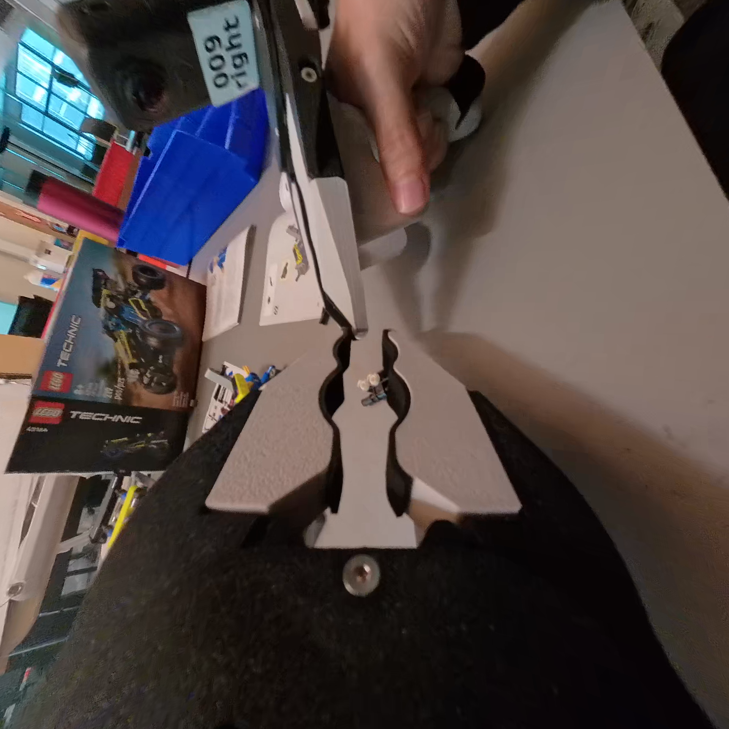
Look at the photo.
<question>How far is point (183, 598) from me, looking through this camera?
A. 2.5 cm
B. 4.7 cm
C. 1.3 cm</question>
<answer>B. 4.7 cm</answer>
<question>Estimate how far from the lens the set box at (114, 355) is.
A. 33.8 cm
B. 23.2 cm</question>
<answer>A. 33.8 cm</answer>
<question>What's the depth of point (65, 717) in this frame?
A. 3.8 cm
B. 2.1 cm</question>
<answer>A. 3.8 cm</answer>
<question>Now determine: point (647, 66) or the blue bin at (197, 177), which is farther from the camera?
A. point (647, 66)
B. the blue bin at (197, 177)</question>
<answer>B. the blue bin at (197, 177)</answer>
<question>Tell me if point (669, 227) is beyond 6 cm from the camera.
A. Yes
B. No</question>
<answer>A. Yes</answer>
